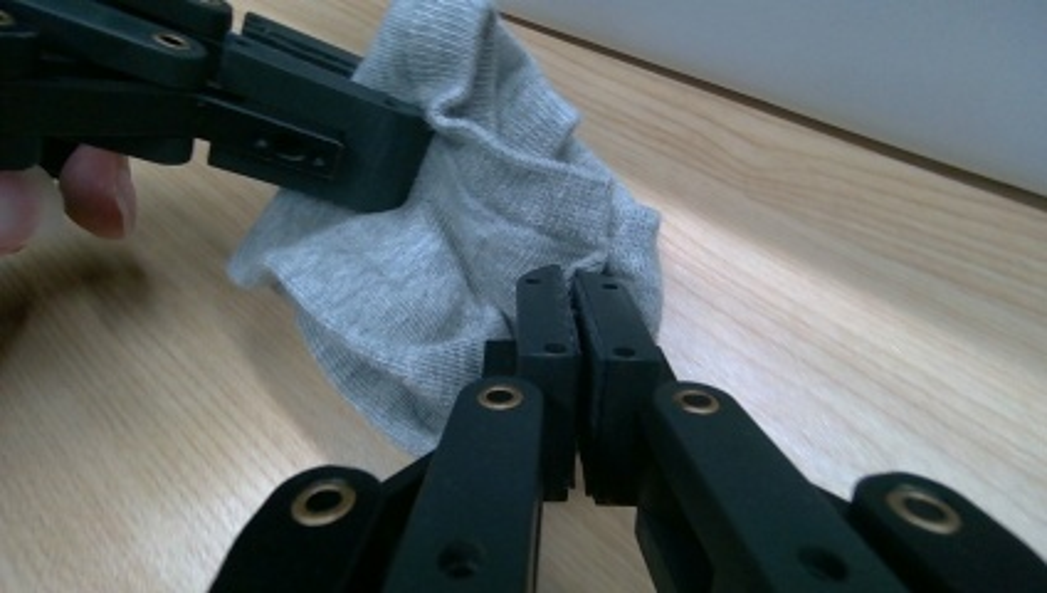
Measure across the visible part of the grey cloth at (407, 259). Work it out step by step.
Actual span ≈ 6.3 cm
Edges: (307, 340), (574, 127)
Span in the image = sqrt((574 - 307)^2 + (340 - 127)^2) = 342 px
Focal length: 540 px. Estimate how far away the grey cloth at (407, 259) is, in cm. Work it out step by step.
Distance from the camera = focal length * actual span / span in the image = 540 * 6.3 / 342 = 9.9 cm
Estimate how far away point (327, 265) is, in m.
0.098
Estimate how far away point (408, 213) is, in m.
0.100
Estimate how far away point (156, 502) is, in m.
0.114
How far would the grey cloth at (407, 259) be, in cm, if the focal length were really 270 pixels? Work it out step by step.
Distance from the camera = focal length * actual span / span in the image = 270 * 6.3 / 342 = 5.0 cm
